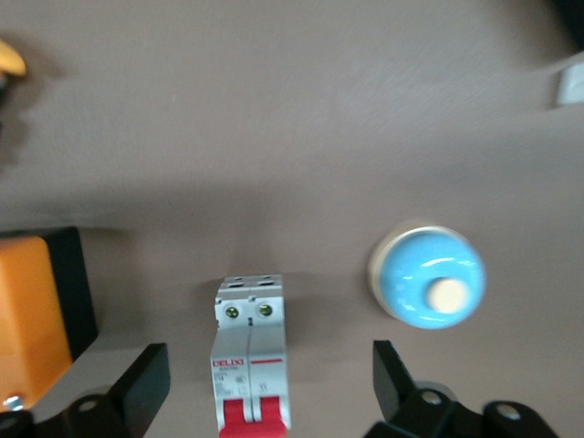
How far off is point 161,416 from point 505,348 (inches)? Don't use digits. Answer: Ten inches.
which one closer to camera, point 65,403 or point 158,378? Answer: Point 158,378.
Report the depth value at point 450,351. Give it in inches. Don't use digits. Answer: Ten inches.
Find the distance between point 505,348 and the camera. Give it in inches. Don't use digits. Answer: Ten inches.
